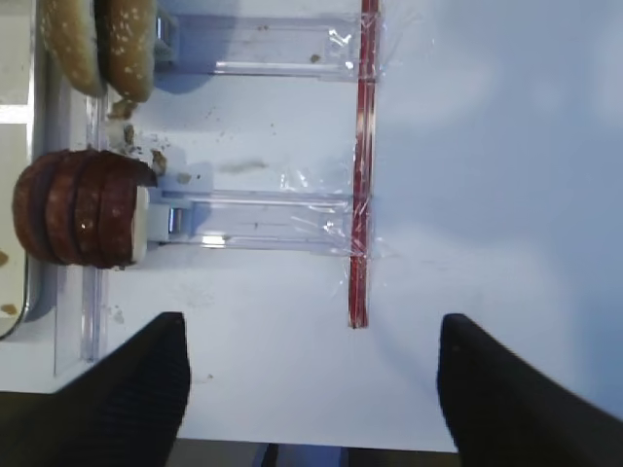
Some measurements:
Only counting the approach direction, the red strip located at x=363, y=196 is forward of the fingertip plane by 178 millimetres.
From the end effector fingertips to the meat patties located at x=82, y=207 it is 170 millimetres.
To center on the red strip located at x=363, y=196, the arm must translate right.
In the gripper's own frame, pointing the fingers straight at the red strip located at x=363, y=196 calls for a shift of 32 millimetres to the right and 20 millimetres down.
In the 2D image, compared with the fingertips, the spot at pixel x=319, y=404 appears lower.
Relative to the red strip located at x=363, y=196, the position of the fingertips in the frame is lower.
